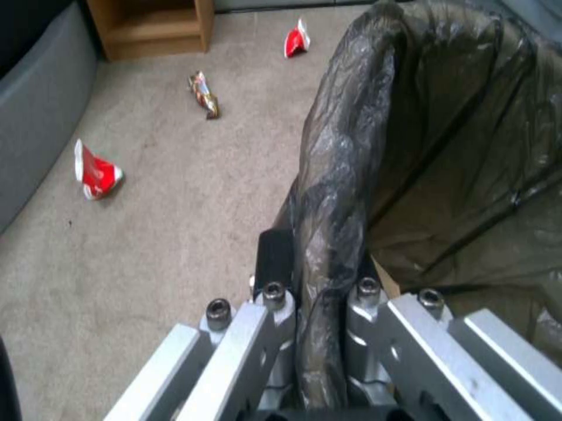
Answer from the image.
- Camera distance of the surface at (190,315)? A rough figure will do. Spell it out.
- five hundred forty-seven millimetres
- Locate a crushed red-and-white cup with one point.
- (94,173)
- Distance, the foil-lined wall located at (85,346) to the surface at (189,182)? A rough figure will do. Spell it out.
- not visible
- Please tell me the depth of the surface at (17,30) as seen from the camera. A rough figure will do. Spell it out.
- seven hundred forty-one millimetres
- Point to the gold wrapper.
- (204,96)
